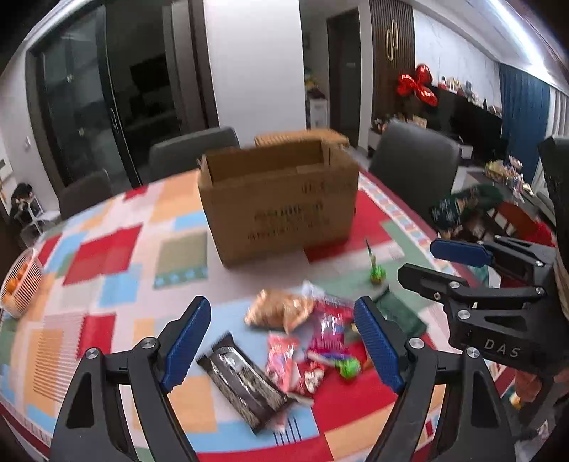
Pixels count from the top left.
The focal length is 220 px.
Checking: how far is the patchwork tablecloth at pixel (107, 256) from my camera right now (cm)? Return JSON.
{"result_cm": 40.4}
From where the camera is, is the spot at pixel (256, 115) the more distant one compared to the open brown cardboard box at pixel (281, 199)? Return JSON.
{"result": true}
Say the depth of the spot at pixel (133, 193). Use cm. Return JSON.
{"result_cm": 63.2}
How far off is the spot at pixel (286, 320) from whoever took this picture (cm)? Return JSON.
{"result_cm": 25.0}
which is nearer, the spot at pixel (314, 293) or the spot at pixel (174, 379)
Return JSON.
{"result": "spot at pixel (174, 379)"}
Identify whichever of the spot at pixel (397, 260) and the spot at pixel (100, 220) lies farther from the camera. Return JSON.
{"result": "spot at pixel (100, 220)"}
